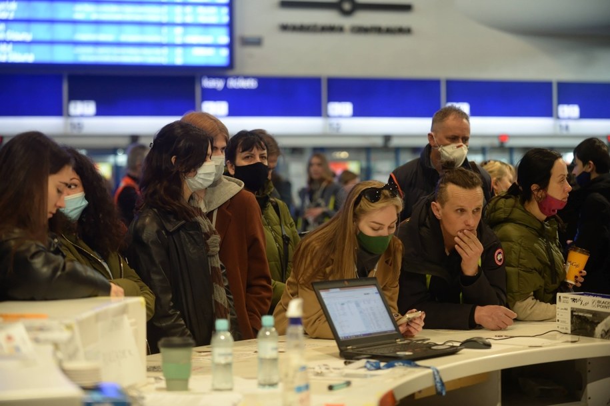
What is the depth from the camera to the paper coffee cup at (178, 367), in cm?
234.8
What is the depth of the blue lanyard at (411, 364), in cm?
269.1
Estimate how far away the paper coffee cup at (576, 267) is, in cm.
375.2
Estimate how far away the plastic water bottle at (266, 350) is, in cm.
241.6
